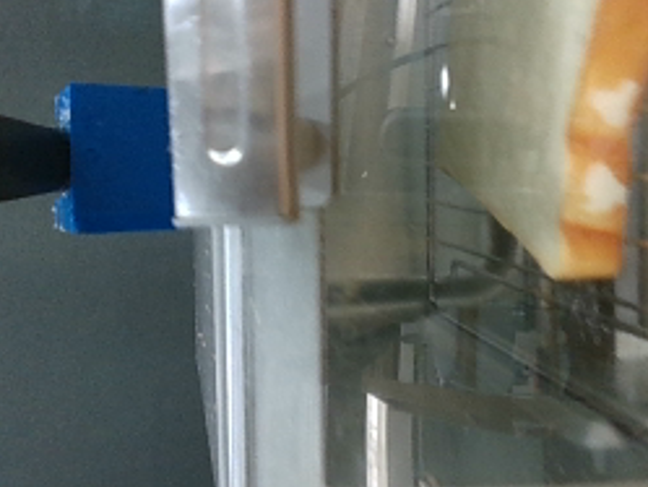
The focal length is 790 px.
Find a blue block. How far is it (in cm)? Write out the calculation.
Position in the image: (121, 191)
Opposite edges: (114, 87), (114, 230)
Span in pixels = 230 - 87 = 143 px
Real span ~ 4.7 cm
Distance = focal length * real span / span in pixels = 790 * 4.7 / 143 = 26.0 cm
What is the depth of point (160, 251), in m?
0.57
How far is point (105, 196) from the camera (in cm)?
26.4
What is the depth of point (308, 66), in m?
0.18
